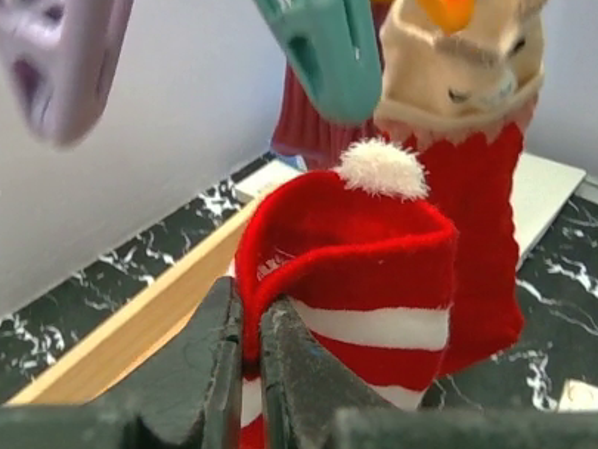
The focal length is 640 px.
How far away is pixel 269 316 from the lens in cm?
11.9

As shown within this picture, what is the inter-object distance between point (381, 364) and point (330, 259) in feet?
0.116

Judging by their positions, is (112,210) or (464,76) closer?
(464,76)

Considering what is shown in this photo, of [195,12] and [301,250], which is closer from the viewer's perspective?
[301,250]

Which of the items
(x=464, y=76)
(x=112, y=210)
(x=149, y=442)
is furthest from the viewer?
(x=112, y=210)

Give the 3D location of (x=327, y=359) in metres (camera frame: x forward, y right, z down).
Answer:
(0.097, 0.004, 0.020)

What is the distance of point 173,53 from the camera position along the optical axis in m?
0.663

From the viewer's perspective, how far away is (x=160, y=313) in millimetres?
578

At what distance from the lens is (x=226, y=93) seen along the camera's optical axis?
0.733m

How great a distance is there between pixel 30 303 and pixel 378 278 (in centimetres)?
58.5

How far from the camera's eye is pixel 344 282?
144 millimetres

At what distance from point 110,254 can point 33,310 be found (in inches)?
3.96

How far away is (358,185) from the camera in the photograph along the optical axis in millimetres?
153

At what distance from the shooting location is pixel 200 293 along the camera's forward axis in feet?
2.000

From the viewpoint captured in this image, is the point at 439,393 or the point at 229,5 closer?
the point at 439,393

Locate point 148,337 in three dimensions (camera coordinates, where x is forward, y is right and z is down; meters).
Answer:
(0.571, -0.137, 0.102)

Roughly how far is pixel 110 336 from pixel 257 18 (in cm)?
39.5

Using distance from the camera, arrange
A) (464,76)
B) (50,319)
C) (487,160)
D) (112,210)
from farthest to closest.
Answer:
(112,210) → (50,319) → (487,160) → (464,76)

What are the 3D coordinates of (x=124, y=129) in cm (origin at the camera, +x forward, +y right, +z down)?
(65.6, -18.2, -9.9)

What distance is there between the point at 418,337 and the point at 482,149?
0.441ft

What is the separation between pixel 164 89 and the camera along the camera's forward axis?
67.2 cm

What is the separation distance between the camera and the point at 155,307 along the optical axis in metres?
0.572

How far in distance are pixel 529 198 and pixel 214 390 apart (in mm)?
645
